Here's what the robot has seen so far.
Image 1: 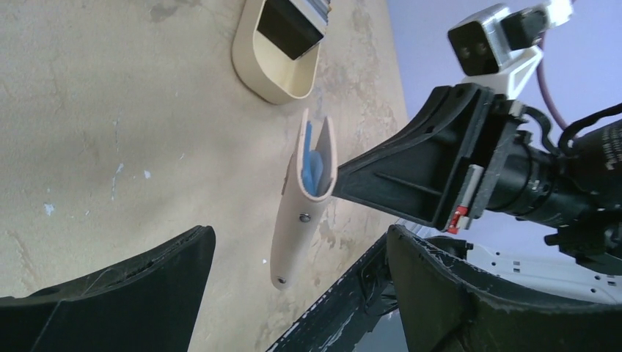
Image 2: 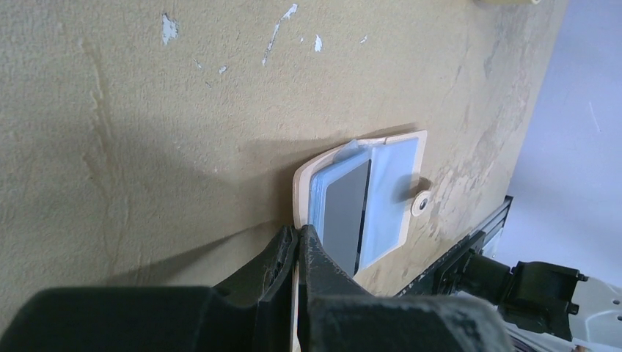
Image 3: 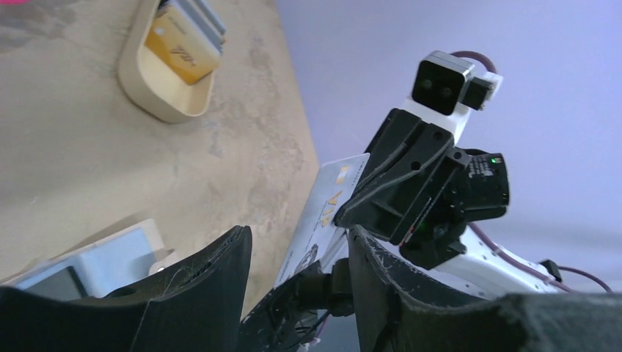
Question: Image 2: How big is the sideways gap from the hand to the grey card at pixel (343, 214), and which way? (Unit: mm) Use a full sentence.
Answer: The sideways correction needed to align the end effector with the grey card at pixel (343, 214) is 23 mm right.

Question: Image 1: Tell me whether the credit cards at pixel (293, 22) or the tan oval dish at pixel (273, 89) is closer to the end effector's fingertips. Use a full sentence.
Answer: Weighing the credit cards at pixel (293, 22) against the tan oval dish at pixel (273, 89), the one closer to the hand is the tan oval dish.

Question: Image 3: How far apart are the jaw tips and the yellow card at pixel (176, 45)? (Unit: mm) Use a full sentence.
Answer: Measured from the fingertips, the yellow card at pixel (176, 45) is 353 mm away.

